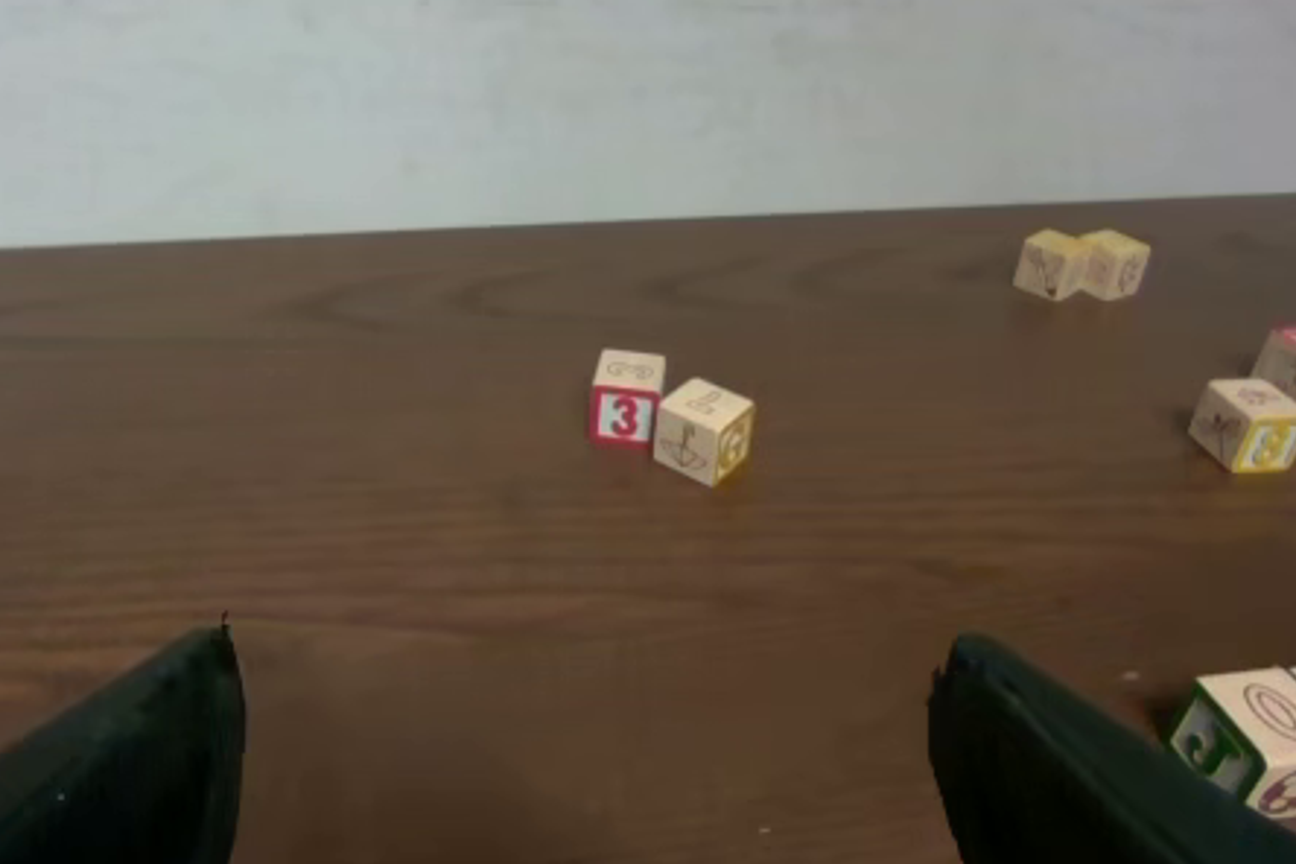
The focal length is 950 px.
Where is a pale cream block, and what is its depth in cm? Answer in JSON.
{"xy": [1262, 739], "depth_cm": 25.9}
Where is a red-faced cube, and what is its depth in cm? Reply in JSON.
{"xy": [631, 372], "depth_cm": 41.2}
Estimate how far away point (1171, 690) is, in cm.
31.1
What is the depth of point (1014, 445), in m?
0.430
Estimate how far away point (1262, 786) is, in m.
0.258
